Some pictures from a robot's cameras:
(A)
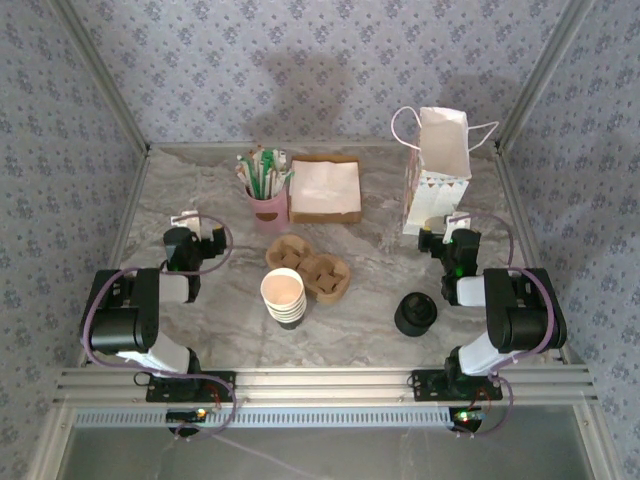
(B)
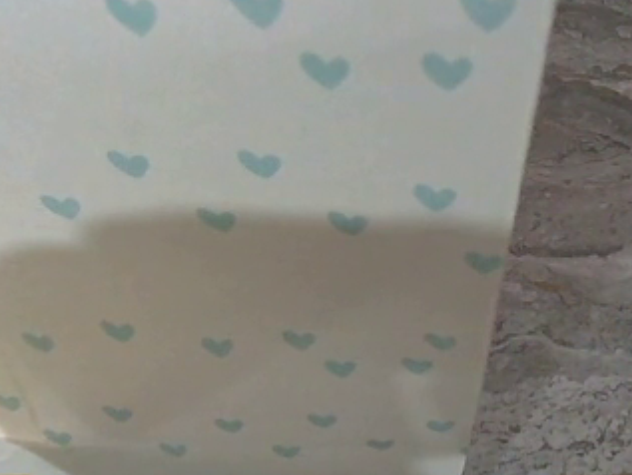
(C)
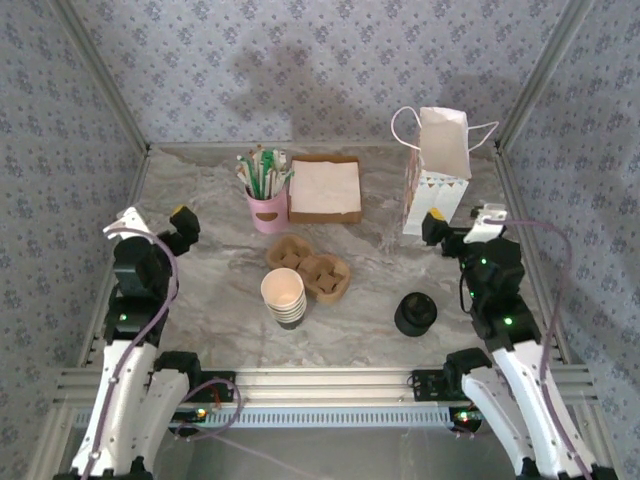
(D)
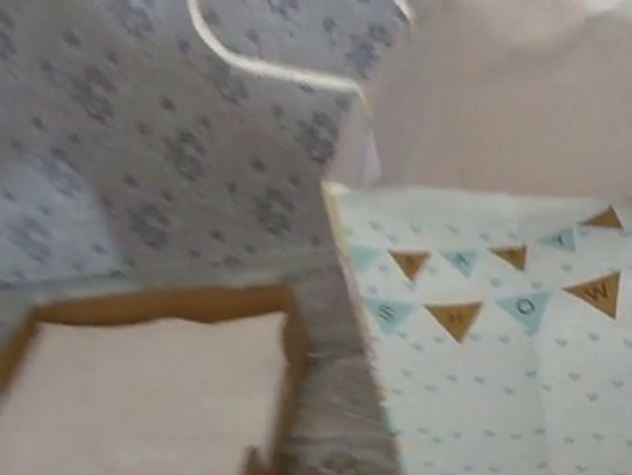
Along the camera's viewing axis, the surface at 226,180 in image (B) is 6.6 centimeters out.
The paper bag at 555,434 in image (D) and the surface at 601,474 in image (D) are 2.4 centimeters apart.
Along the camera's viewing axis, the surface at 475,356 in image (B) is 8.5 centimeters out.
